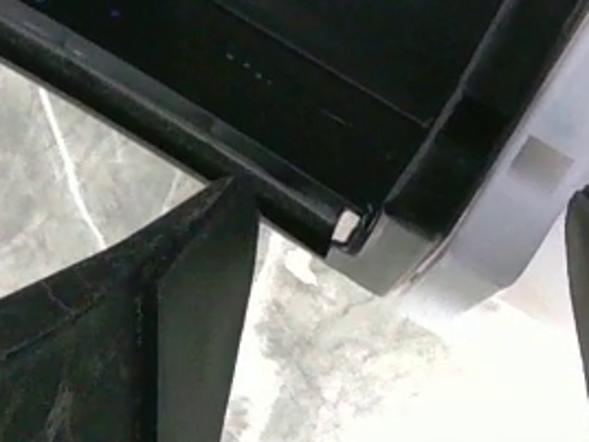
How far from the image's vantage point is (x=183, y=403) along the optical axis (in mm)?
115

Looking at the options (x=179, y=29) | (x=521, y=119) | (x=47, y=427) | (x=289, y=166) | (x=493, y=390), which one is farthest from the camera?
(x=493, y=390)

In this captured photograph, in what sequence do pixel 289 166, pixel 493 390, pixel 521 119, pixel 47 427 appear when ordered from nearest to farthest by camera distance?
pixel 47 427 → pixel 521 119 → pixel 289 166 → pixel 493 390

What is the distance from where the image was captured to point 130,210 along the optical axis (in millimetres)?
229

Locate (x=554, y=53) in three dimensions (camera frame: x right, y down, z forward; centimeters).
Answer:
(3.3, -2.1, 10.4)

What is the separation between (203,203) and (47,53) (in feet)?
0.192

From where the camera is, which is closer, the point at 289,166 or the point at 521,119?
the point at 521,119

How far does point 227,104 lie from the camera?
167 millimetres

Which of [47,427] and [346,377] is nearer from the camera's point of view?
[47,427]

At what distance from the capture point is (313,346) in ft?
0.741

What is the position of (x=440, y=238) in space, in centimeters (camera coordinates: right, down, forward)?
(2.0, 0.2, 12.0)

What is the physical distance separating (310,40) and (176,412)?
105mm

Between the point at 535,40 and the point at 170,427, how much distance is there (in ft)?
0.212

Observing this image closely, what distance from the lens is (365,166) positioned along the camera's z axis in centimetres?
17.0

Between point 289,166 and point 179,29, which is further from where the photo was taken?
point 179,29

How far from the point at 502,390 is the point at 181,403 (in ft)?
0.392

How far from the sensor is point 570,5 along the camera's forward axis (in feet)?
0.334

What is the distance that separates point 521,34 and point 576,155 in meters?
0.017

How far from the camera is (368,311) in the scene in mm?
217

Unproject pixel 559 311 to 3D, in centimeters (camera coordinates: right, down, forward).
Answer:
(6.2, 2.1, 20.0)

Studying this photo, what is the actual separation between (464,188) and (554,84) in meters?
0.019

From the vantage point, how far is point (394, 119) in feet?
0.626

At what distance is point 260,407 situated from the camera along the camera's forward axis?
0.238m
